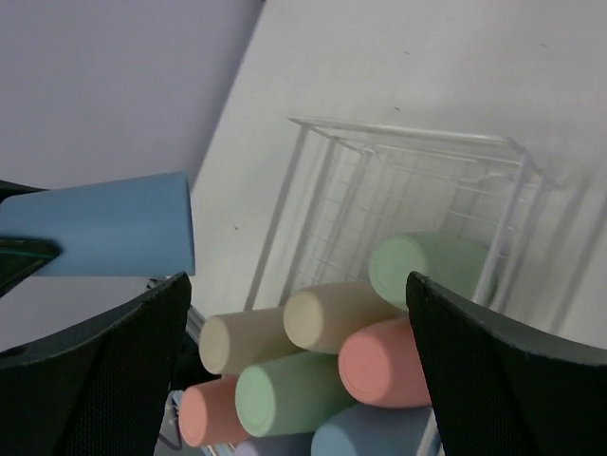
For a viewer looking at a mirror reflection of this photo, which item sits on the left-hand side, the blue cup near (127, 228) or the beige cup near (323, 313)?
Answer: the beige cup
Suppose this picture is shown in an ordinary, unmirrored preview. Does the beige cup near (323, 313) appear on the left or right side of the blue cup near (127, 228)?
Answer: right
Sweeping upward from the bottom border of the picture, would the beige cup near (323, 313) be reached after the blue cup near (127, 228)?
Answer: no
